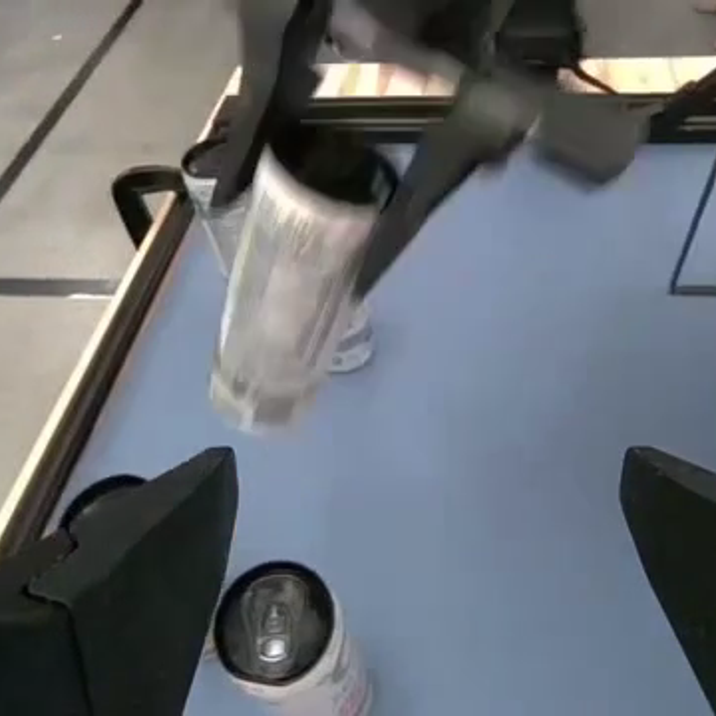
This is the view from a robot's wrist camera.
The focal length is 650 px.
[INFO] the black pull-tab lid at (273, 623) separation from fingertips: 236mm
